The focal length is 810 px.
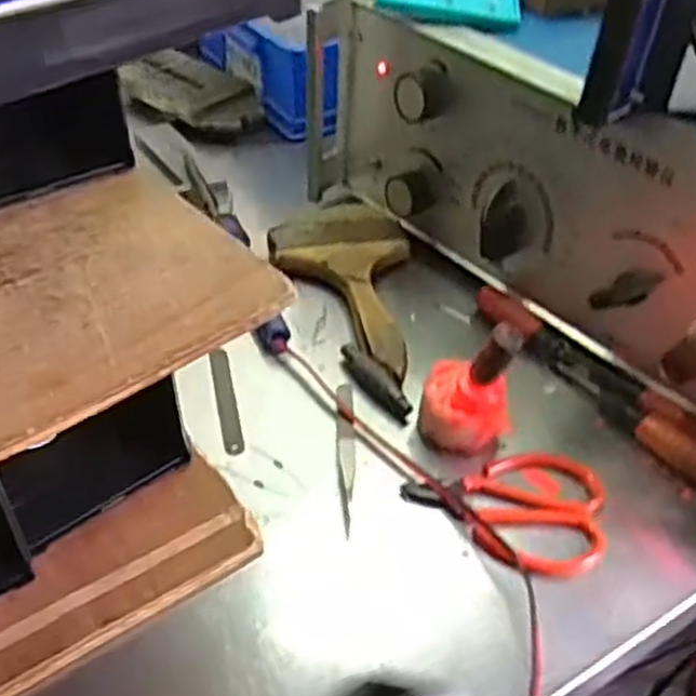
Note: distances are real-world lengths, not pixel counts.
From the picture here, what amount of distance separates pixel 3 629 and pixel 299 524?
0.507 feet

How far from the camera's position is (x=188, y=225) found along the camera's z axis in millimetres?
369

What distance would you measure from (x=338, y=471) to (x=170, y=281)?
0.17 metres

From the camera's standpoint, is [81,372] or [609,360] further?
[609,360]

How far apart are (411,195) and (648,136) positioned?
18.4cm

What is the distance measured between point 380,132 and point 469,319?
0.537 feet

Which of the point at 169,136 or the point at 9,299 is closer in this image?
the point at 9,299

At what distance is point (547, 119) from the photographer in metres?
0.51

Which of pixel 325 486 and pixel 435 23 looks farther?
pixel 435 23

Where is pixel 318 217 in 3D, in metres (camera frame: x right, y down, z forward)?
(-0.023, -0.099, 0.637)

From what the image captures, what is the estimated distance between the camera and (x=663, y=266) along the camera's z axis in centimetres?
47.6

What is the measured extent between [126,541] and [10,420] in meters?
0.15

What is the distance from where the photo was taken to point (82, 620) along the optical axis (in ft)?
1.21

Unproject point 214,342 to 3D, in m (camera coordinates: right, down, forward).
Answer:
(-0.051, -0.002, 0.310)

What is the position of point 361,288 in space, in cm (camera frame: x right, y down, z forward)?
(0.9, -4.0, 57.2)

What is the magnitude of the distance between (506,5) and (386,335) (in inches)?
9.27

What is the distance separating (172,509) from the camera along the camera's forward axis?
421 mm

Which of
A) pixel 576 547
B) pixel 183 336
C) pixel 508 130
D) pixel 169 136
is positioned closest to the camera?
pixel 183 336

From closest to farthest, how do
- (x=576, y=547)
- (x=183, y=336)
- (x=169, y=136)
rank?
(x=183, y=336)
(x=576, y=547)
(x=169, y=136)

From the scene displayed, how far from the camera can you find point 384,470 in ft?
1.50

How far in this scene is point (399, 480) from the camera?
1.490 feet

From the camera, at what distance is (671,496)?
1.546ft

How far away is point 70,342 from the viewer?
0.30 meters
